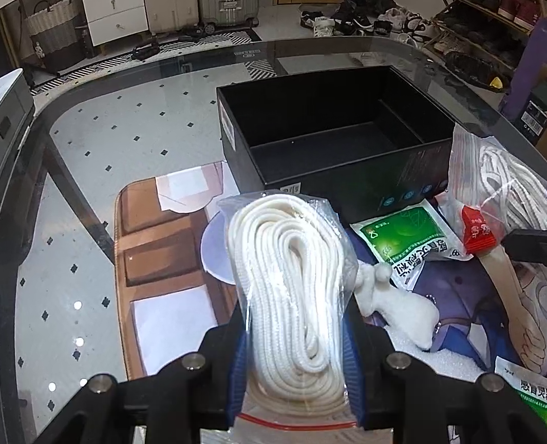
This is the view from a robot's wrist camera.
In camera coordinates, the spot at (435, 154) has a depth of 20.8cm.
From the lens, the red packet near (479, 230) is about 21.2cm away.
Looking through the camera, the spot at (57, 292) is about 65.8cm away.
Of the two, the spot at (181, 39) and the spot at (288, 138), the one nearest the camera is the spot at (288, 138).
